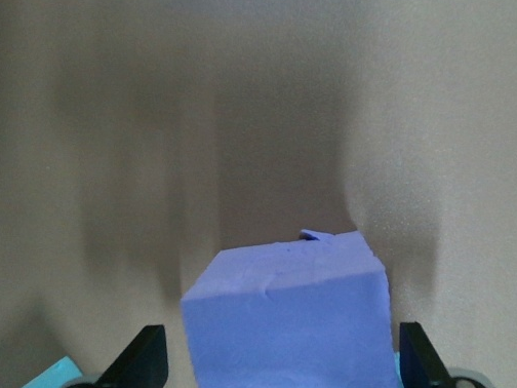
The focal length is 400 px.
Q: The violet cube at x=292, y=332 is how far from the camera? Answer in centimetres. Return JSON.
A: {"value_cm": 12}
